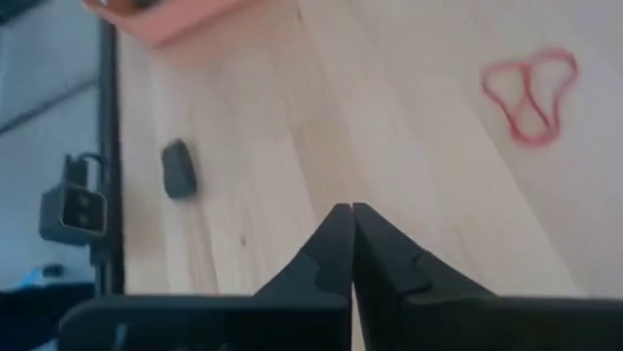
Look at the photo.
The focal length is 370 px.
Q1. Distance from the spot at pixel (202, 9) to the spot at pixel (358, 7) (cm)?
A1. 17.0 centimeters

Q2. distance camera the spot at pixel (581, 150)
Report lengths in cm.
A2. 24.3 centimeters

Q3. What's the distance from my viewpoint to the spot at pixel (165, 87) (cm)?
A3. 40.8 centimeters

